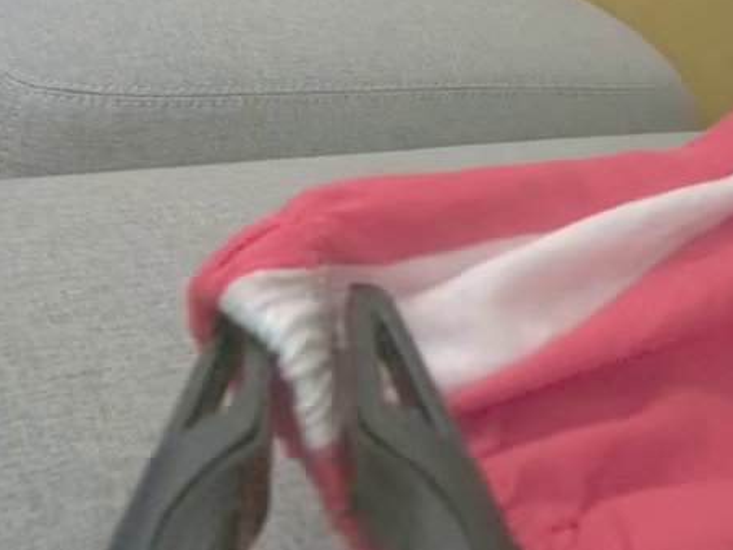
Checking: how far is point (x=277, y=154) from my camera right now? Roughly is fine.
About 0.45 m
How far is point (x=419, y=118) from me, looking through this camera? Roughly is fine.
About 0.50 m
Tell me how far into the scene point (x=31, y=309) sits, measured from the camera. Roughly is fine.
About 0.19 m
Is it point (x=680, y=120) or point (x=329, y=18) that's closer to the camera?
Point (x=329, y=18)
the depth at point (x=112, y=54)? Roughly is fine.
About 0.42 m
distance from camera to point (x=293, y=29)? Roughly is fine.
About 0.48 m
